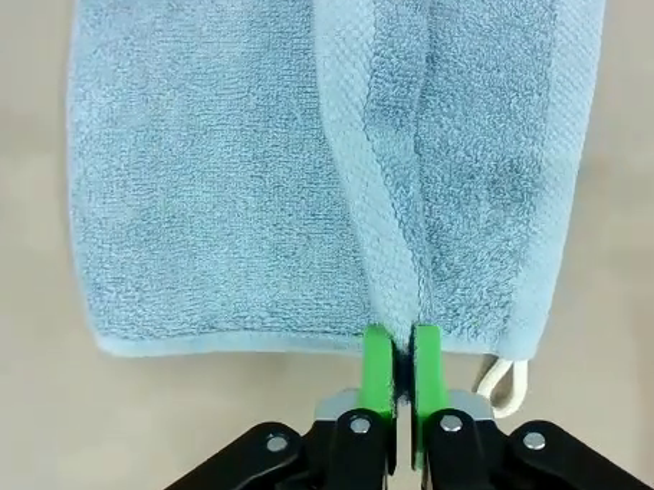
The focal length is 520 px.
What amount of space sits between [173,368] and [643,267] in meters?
0.20

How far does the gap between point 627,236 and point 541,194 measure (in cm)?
4.9

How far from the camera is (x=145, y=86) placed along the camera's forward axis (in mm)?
166

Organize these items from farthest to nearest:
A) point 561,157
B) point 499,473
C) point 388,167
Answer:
point 561,157
point 388,167
point 499,473

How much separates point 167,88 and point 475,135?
106 millimetres

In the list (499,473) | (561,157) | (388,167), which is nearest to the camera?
(499,473)

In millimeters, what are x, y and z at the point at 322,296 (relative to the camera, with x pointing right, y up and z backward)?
(-2, -19, -187)

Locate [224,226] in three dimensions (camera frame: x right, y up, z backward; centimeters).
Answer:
(-3.6, 0.6, -18.0)

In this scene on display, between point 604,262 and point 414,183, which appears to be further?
point 604,262

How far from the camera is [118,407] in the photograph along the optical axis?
205mm

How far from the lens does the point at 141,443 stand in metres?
0.21

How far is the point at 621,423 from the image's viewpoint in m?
0.22

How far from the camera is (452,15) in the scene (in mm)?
158

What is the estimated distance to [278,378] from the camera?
0.665 ft

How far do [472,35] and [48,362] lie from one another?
21.1cm

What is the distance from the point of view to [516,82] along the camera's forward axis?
165 millimetres

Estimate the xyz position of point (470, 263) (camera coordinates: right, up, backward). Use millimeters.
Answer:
(52, -7, -186)

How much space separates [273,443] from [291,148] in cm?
9.9

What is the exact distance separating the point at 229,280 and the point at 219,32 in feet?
0.28

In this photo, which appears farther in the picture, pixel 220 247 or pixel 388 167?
pixel 220 247

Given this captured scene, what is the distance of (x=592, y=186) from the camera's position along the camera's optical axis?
0.18 metres

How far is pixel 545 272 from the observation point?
0.19m

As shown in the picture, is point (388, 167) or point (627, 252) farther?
point (627, 252)
